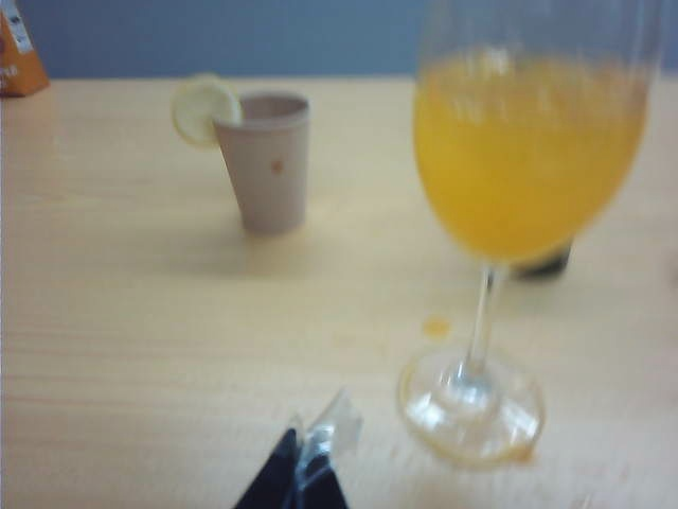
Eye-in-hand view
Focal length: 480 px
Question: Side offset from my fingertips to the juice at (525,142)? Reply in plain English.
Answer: The left/right gap between the gripper fingers and the juice at (525,142) measures 6.0 centimeters right.

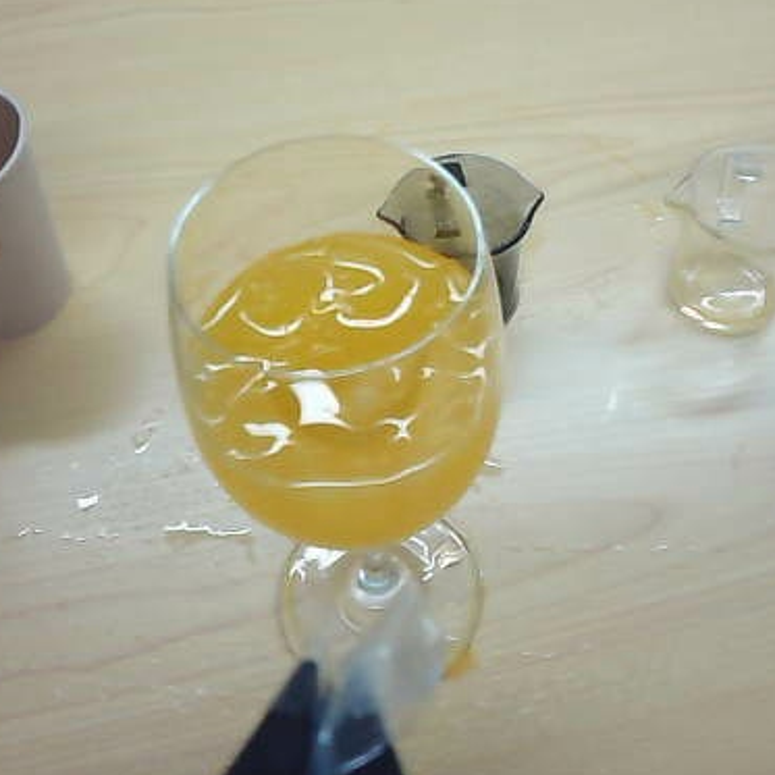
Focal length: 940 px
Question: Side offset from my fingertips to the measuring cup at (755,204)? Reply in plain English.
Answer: The left/right gap between the gripper fingers and the measuring cup at (755,204) measures 17.0 centimeters right.

